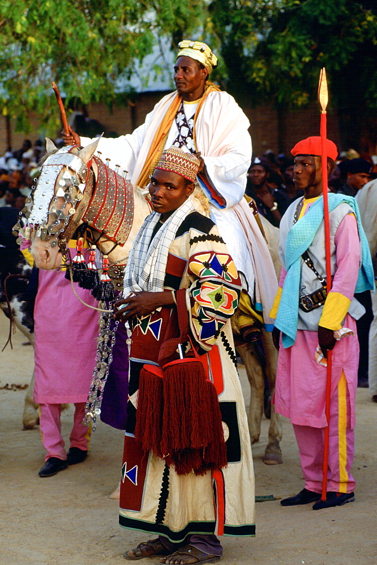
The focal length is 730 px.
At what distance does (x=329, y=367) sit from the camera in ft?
15.7

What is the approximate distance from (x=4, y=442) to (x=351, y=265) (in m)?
3.66

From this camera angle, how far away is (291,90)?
49.9 feet

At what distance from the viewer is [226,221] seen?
5.48m

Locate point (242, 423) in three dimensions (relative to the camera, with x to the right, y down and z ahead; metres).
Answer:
(0.29, 0.76, 3.96)

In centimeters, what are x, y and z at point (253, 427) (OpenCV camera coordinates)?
(57, 127, 644)

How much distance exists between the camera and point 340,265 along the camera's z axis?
4816 millimetres

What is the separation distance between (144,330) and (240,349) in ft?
8.68

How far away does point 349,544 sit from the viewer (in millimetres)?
4172

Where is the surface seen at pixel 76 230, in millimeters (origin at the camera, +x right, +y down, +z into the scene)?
(-732, -338, 4805)

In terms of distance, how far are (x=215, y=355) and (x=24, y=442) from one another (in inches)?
131

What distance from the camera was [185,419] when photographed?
3723mm

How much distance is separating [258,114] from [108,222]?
1449 cm

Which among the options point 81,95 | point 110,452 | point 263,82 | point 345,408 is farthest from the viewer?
point 263,82

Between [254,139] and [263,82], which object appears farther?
[254,139]

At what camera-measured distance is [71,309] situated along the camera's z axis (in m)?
5.80

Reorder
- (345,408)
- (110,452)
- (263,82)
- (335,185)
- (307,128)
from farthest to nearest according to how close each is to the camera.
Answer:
(307,128)
(263,82)
(335,185)
(110,452)
(345,408)

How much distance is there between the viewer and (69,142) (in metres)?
5.15

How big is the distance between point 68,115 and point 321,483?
13538 mm

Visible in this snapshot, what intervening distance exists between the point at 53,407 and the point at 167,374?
240 centimetres

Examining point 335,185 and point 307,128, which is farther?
point 307,128

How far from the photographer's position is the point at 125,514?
3.94m

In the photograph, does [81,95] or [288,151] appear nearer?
[81,95]
